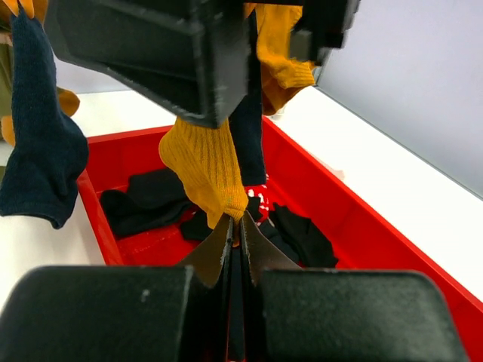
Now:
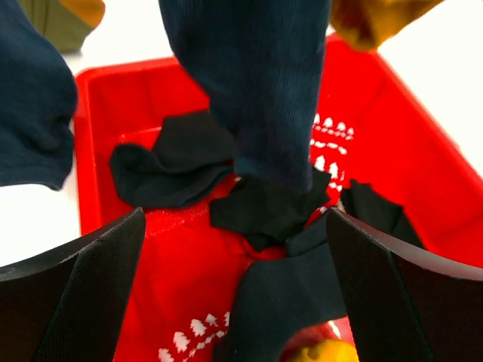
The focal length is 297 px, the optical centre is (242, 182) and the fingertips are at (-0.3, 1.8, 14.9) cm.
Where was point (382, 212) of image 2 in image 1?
[298, 222]
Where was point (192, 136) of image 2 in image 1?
[156, 185]
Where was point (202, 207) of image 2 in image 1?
[175, 228]
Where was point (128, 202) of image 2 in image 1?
[115, 232]
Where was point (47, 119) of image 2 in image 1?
[67, 172]
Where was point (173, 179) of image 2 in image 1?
[147, 214]
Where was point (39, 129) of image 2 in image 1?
[63, 178]
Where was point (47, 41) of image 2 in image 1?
[71, 120]
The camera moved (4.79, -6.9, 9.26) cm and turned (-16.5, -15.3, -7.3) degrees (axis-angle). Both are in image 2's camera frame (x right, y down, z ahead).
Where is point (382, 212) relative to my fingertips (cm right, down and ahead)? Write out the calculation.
Match in image 1: (298, 222)
Lens distortion: small
Without the rotation = (298, 222) rotated by (16.5, 15.3, 7.3) degrees = (386, 148)
Shift in y = 148 - 212 = -64 px
Pixels from centre = 148 - 182 = -34 px
Depth = (focal length * move down - pixels from centre * move ahead) / shift = (297 * (-6.9) - (-34) * 9.26) / (-64) = (-2049.3 - (-314.84)) / (-64) = -1734.46 / (-64) = 27.1 cm
Right of the camera = (x - centre x) * depth / focal length = (382 - 242) * 27.1 / 297 = 12.8 cm
Down from the camera = (y - centre y) * depth / focal length = (212 - 182) * 27.1 / 297 = 2.7 cm
From the fingertips = (right, down, depth) - fingertips = (12.8, 2.7, 27.1) - (-0.3, 1.8, 14.9) = (13.1, 0.9, 12.2) cm
Between the fingers? no
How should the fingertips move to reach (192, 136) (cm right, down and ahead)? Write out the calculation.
Match in image 1: (156, 185)
Lens distortion: small
Without the rotation = (156, 185) rotated by (16.5, 15.3, 7.3) degrees = (242, 93)
Shift in x = 242 - 192 = 50 px
Pixels from centre = 242 - 242 = 0 px
Depth = (focal length * move right - pixels from centre * move ahead) / shift = (297 * 4.79 - 0 * 9.26) / 50 = (1422.63 - 0) / 50 = 1422.63 / 50 = 28.5 cm
Right of the camera = (x - centre x) * depth / focal length = (192 - 242) * 28.5 / 297 = -4.8 cm
Down from the camera = (y - centre y) * depth / focal length = (136 - 182) * 28.5 / 297 = -4.4 cm
From the fingertips = (right, down, depth) - fingertips = (-4.8, -4.4, 28.5) - (-0.3, 1.8, 14.9) = (-4.5, -6.2, 13.6) cm
Between the fingers? no
